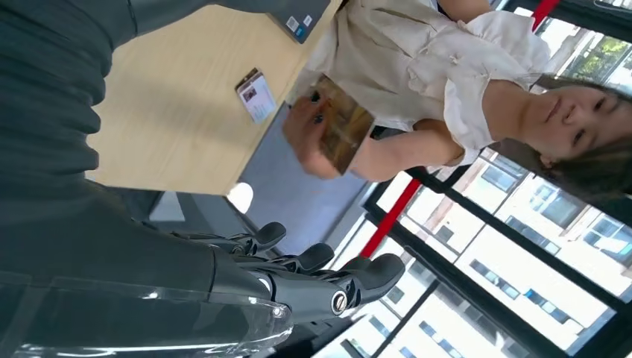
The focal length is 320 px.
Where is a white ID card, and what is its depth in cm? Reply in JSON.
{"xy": [253, 89], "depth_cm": 55.0}
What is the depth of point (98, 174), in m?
0.45
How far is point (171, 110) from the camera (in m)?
0.47
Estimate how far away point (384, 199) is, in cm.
369.7
